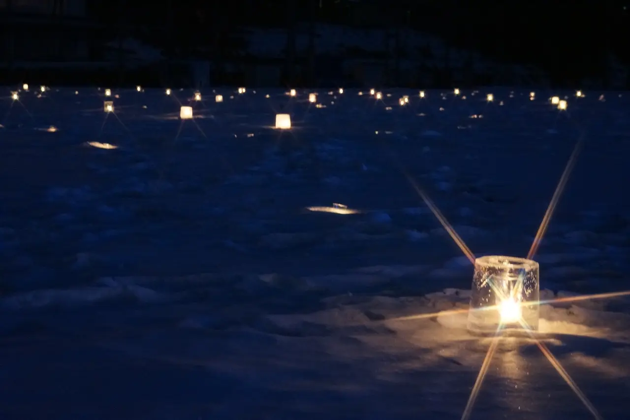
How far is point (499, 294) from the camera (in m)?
3.215
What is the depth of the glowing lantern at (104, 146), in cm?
966.4
